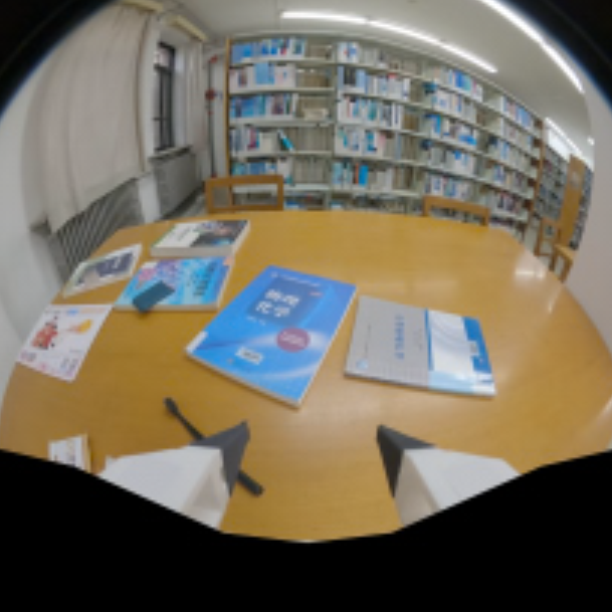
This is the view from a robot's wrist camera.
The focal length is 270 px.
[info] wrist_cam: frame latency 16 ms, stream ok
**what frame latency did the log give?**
16 ms

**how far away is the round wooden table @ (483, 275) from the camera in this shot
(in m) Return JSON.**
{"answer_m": 0.64}

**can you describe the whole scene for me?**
it looks like a library, with tall shelves of books along the back and a curtained window on the left. in front is a wooden table with several books and papers spread over it, and a few wooden chairs around the room. two pale gripper jaws with dark tips reach in from the bottom.

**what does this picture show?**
a wooden table with books, a pen-like black item and some papers on it, seen past a gripper's two jaws in a library-like room.

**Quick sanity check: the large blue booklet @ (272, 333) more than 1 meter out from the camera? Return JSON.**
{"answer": false}

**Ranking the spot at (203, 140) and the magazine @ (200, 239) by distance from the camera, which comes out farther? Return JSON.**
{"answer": "spot at (203, 140)"}

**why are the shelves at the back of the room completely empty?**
they aren't empty, they're filled with lots of books.

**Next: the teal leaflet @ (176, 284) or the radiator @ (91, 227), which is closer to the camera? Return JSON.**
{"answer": "teal leaflet"}

